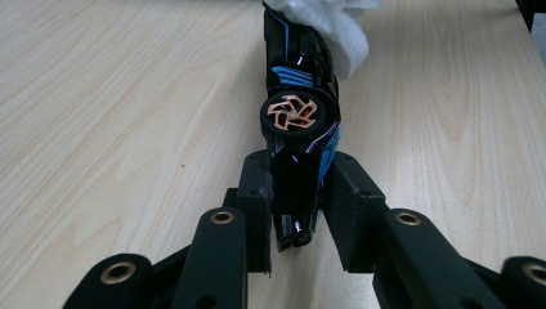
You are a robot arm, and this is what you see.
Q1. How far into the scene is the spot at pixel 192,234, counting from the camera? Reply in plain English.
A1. The spot at pixel 192,234 lies at roughly 136 mm from the camera.

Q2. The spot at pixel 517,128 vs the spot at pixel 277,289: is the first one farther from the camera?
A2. Yes

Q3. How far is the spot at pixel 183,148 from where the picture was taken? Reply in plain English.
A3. Measured from the camera, the spot at pixel 183,148 is 168 mm away.

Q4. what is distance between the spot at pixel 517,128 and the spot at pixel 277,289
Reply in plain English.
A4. Straight-line distance, the spot at pixel 517,128 to the spot at pixel 277,289: 171 mm.

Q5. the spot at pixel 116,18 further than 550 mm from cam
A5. No

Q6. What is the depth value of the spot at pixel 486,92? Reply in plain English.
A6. The z-distance from the camera to the spot at pixel 486,92 is 187 mm.

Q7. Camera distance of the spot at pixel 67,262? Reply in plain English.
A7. Measured from the camera, the spot at pixel 67,262 is 130 mm away.

